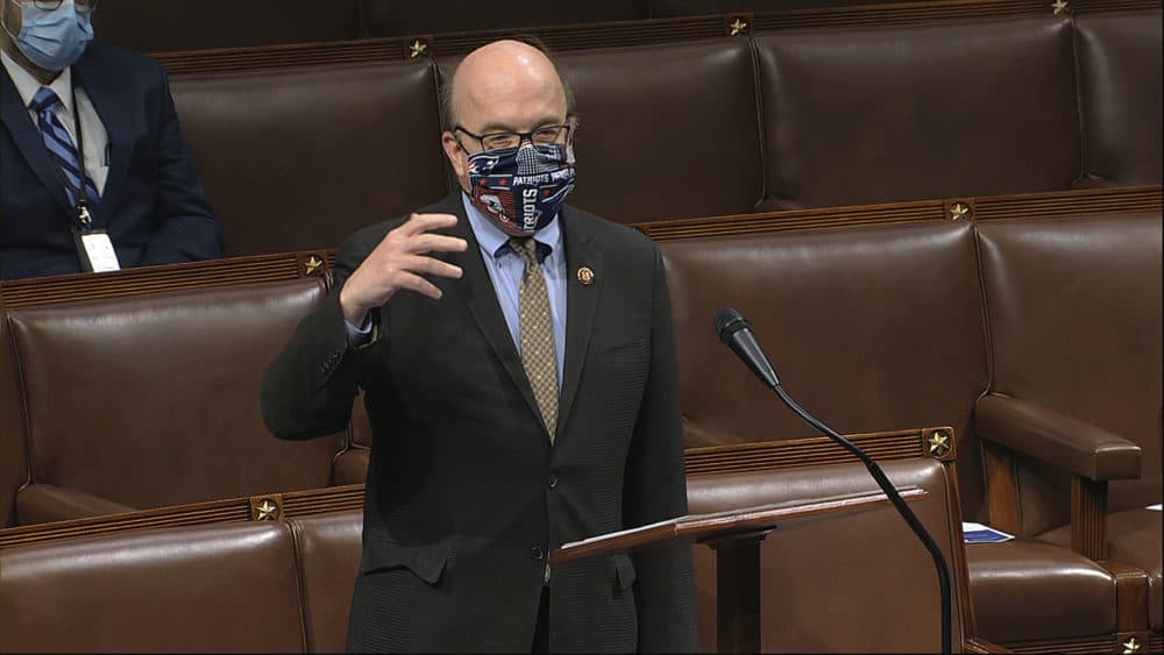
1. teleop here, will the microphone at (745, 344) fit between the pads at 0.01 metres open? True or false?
false
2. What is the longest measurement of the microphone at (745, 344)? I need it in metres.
0.12 metres
